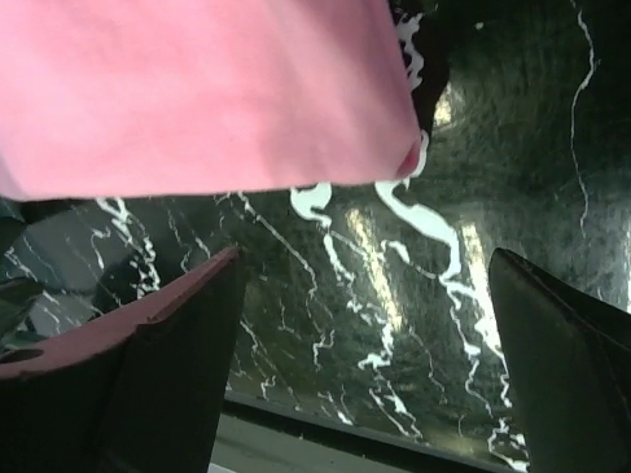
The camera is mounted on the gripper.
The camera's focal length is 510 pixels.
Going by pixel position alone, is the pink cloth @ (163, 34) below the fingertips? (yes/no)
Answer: No
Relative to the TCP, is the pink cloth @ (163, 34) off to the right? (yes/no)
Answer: No
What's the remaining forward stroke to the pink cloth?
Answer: Around 51 millimeters
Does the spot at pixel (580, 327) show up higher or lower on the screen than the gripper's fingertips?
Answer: Lower
